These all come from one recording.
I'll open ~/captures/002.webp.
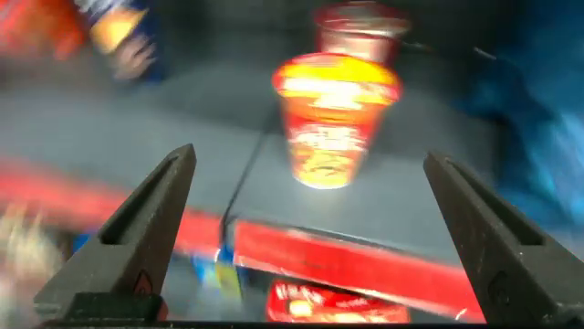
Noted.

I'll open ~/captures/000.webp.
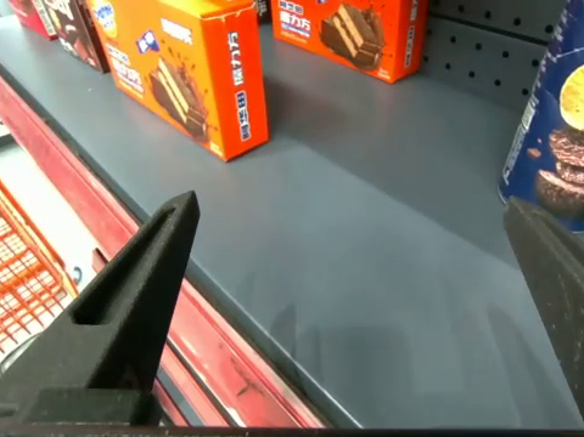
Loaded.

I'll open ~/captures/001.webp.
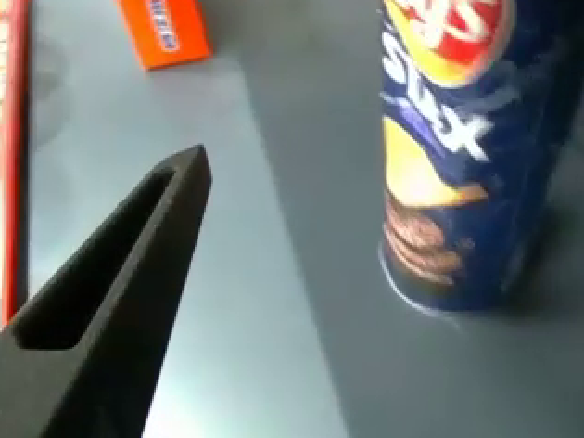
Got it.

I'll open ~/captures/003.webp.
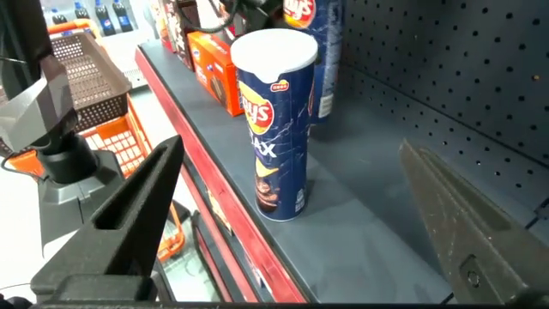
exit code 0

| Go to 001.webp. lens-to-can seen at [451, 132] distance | 0.176 m. |
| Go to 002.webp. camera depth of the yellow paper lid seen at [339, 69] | 0.243 m. |
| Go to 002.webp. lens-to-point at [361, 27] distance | 0.345 m. |
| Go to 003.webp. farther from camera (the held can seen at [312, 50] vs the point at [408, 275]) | The point at [408, 275]. |
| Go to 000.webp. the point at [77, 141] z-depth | 0.326 m. |
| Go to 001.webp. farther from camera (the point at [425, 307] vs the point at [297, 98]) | The point at [297, 98]. |
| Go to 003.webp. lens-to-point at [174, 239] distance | 1.221 m. |
